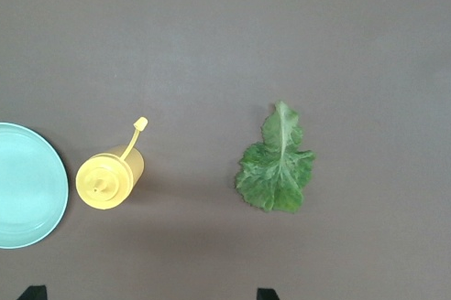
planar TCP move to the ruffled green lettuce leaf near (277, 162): right: 6.5 inches and up: 0.9 inches
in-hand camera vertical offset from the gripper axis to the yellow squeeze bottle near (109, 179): up: 0.8 inches
